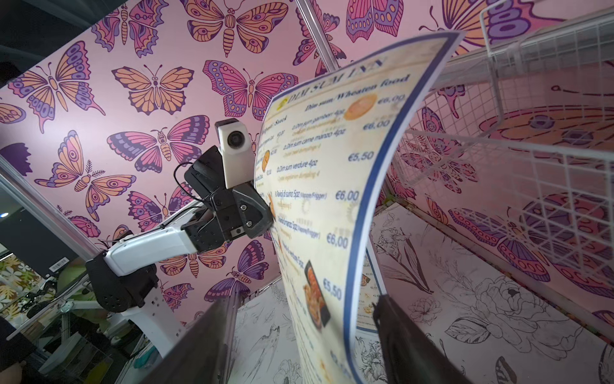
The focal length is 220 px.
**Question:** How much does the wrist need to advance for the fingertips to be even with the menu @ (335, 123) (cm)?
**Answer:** 4.2

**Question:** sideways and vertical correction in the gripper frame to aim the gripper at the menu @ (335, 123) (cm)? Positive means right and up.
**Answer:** [1.5, 6.8]

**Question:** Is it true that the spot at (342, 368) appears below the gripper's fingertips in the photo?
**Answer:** yes

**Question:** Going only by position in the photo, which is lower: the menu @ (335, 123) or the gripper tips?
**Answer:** the gripper tips

